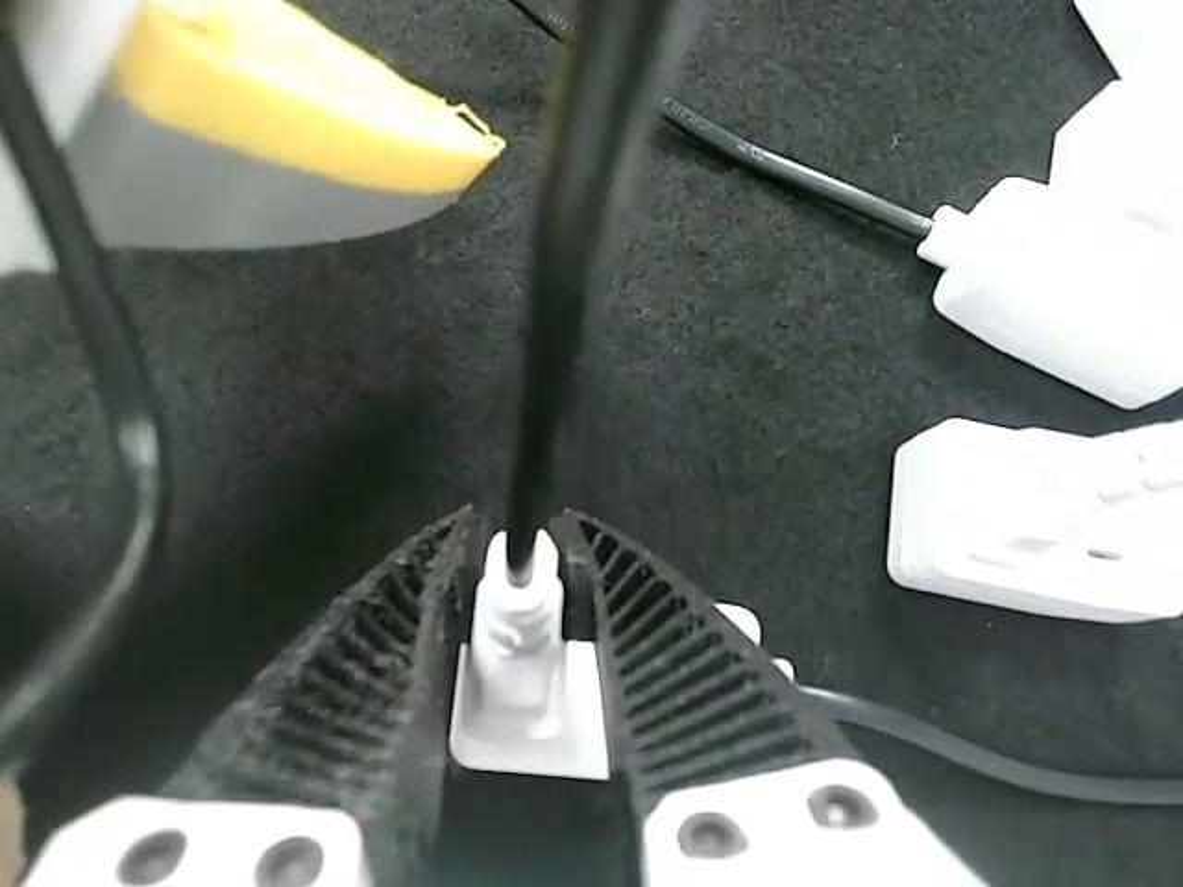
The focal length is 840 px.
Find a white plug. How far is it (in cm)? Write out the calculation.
Pixel: (1065, 285)
Opposite edges: (1029, 362), (1100, 210)
Size in the image = √((1100 − 1029)² + (362 − 210)²) = 168 px
True size ≈ 3.3 cm
Depth = focal length × true size ÷ size in the image = 840 × 3.3 ÷ 168 = 16.5 cm
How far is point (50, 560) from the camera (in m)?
0.147
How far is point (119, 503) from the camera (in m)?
0.150
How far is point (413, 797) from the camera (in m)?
0.088
